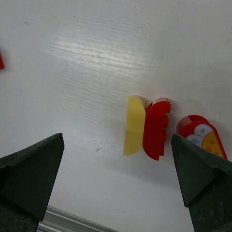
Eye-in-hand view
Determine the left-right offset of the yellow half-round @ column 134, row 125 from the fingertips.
Estimate: 16 mm to the right.
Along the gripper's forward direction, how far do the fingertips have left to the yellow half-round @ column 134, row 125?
35 mm more.
